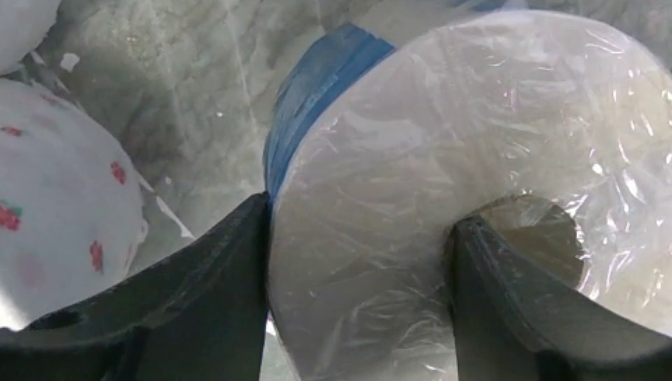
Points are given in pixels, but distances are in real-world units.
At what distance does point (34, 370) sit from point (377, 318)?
0.311 ft

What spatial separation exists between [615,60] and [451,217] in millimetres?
48

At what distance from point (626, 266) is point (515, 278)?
0.060 metres

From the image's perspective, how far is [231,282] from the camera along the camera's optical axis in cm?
10.3

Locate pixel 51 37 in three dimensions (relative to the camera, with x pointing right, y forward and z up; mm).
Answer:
(-110, 240, 60)

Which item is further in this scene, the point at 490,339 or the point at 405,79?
the point at 405,79

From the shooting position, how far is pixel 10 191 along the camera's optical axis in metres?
0.178

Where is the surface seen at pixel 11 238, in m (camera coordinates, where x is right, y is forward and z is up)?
(-0.084, 0.166, -0.012)

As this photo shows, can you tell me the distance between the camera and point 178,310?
0.270 ft

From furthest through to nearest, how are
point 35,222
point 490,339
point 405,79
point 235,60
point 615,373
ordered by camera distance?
point 235,60 > point 35,222 > point 405,79 > point 490,339 > point 615,373

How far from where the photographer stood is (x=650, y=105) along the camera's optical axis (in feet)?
0.410

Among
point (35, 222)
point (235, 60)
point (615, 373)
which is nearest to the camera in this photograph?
point (615, 373)

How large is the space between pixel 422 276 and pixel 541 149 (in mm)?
38

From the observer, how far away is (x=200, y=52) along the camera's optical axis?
0.247m

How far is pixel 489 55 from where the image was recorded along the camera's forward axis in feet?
0.384

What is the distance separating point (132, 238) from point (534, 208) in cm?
17.2

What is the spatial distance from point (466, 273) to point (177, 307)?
2.18 inches

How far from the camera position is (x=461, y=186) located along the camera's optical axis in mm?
126

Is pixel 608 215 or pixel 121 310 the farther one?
pixel 608 215

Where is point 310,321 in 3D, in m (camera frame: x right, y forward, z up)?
(-0.005, 0.134, -0.028)

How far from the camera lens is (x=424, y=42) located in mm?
115

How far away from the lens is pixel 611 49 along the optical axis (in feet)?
0.393
